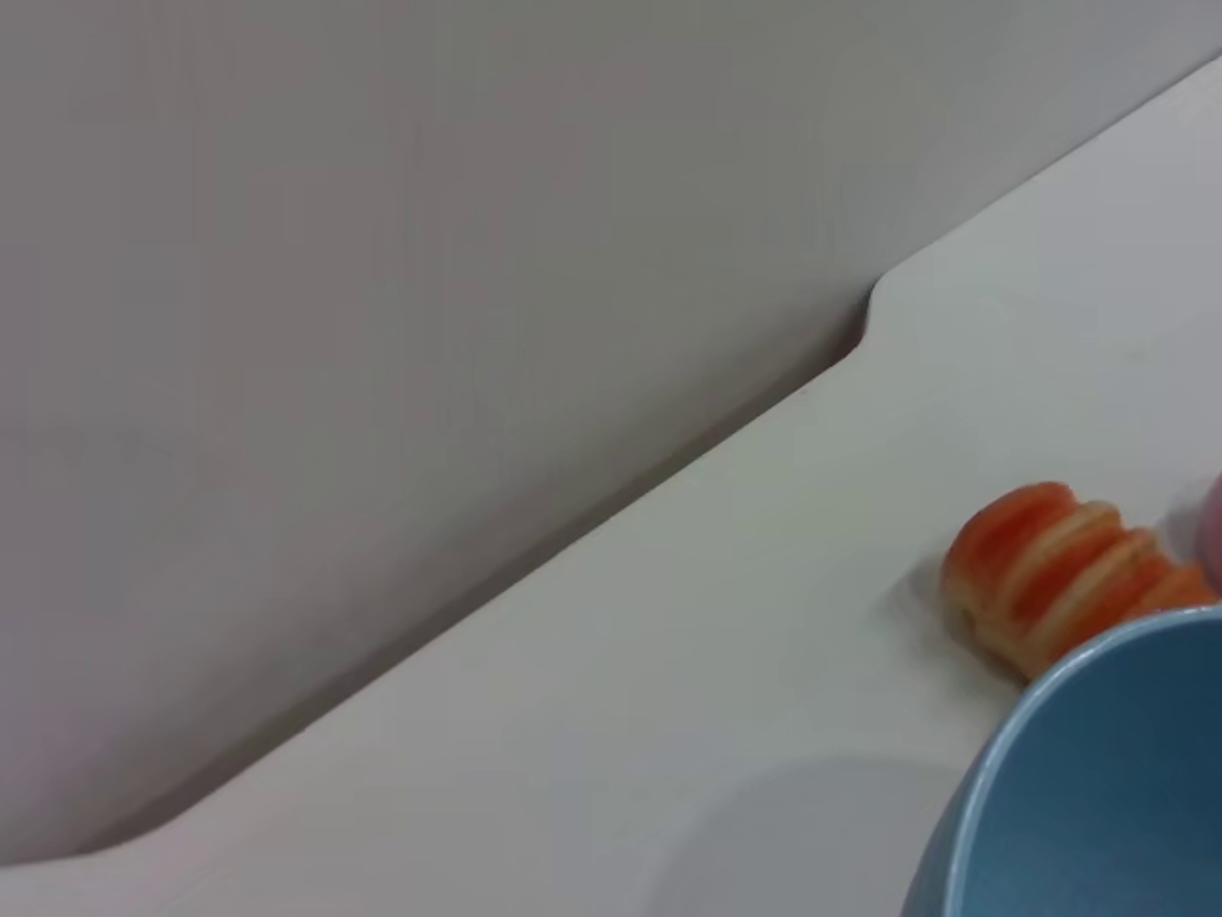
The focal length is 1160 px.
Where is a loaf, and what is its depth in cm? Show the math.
Pixel: (1064, 570)
Endpoints: (957, 613), (1150, 531)
Size in pixels = sqrt((1150 - 957)^2 + (613 - 531)^2) = 210 px
True size ≈ 5.9 cm
Distance = focal length * true size / size in pixels = 1160 * 5.9 / 210 = 32.6 cm
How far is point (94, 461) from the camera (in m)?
0.263
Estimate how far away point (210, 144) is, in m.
0.238
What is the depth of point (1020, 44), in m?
0.470
